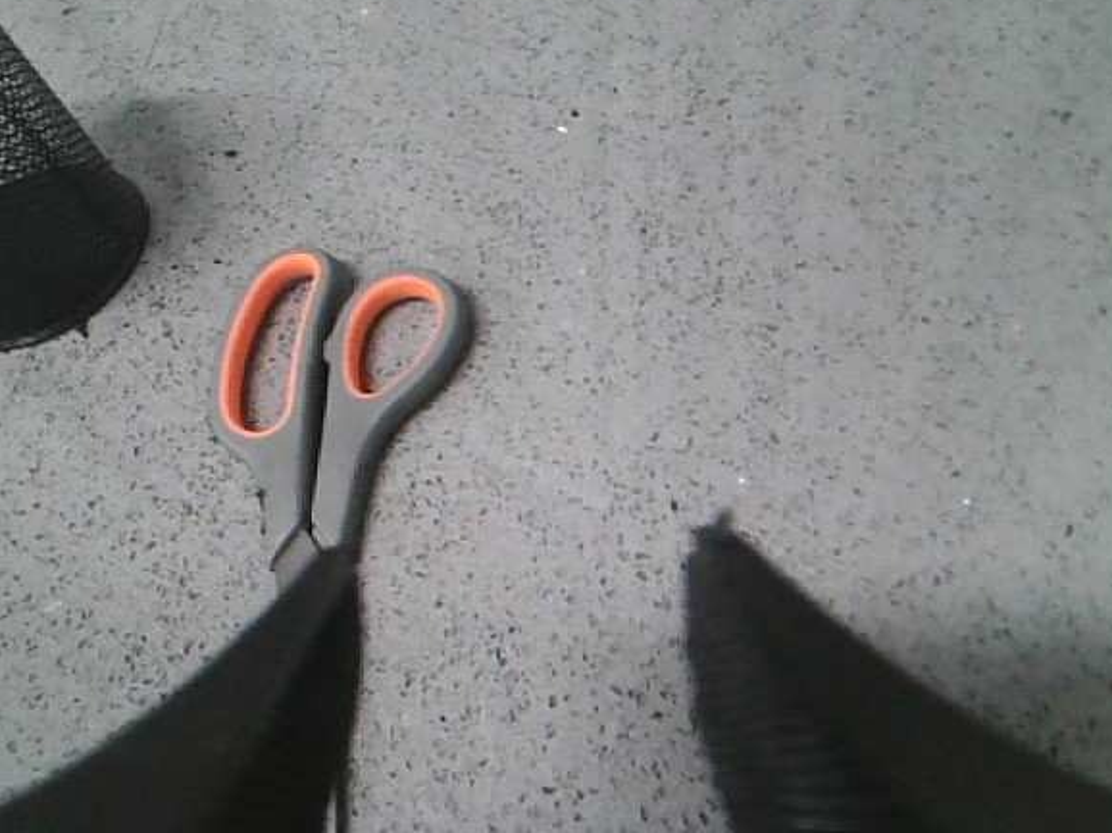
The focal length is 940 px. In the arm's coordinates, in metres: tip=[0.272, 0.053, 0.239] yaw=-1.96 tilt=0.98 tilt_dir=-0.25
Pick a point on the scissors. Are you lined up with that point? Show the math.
Scissors: at (335, 391)
Going straight down, the gripper lands at: (648, 787)
Gap right in the image ~ -0.079 m
Gap up in the image ~ 0.108 m
Image right, in the arm's axes = (cos(yaw), sin(yaw)) = (cos(-1.96), sin(-1.96)) = (-0.379, -0.925)
Image up, in the arm's axes = (-sin(yaw), cos(yaw)) = (0.925, -0.379)
Move = gap right * image right + gap up * image up = -0.079 * (-0.379, -0.925) + 0.108 * (0.925, -0.379) = (0.130, 0.032) m
New position = tip + move = (0.272, 0.053) + (0.130, 0.032) = (0.402, 0.085) m
Length of the move = sqrt(0.130**2 + 0.032**2) = 0.134 m
Lined up (within 0.02 m)? 0.134 >= 0.02, so no
